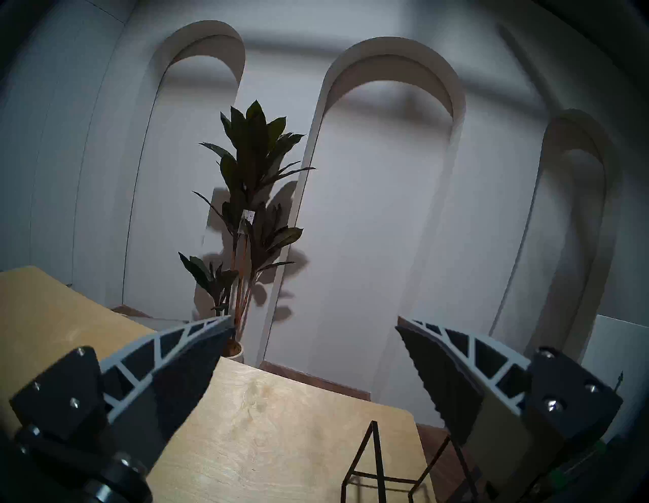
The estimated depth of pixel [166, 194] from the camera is 5.5ft.
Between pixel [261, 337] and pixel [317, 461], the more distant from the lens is pixel [261, 337].
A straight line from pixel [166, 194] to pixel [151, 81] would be 2.8ft long.
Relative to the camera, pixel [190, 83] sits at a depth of 5.2ft.
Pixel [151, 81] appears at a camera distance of 5.0ft.
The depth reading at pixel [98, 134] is 5.0ft.
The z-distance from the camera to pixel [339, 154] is 5.0ft.
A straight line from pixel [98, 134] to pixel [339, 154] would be 5.9ft long.
